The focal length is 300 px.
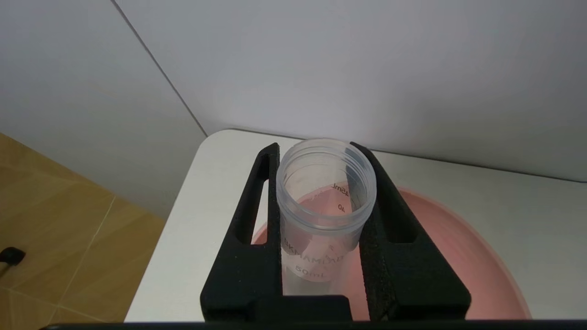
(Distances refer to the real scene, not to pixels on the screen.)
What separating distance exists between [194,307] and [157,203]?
56.8 cm

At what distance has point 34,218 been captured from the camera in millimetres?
1140

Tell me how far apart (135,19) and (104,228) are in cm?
111.4

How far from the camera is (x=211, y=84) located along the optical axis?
0.235m

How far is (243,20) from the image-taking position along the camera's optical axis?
0.172 meters

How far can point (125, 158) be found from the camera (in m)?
0.469

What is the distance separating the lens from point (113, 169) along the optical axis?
0.551m

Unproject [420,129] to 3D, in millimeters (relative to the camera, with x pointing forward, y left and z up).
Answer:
(227, -100, 25)

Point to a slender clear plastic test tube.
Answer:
(325,201)

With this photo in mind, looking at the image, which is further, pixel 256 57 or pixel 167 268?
pixel 167 268

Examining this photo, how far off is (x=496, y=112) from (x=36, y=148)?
70.8 cm

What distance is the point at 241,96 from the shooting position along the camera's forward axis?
0.241 m

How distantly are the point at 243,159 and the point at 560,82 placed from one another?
232 mm

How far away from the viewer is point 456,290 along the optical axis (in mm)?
65

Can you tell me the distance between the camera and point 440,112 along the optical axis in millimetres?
203

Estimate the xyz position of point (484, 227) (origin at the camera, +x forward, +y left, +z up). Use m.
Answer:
(0.229, -0.152, -0.050)

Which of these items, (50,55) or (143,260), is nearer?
(50,55)

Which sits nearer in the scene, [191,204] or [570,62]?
[570,62]
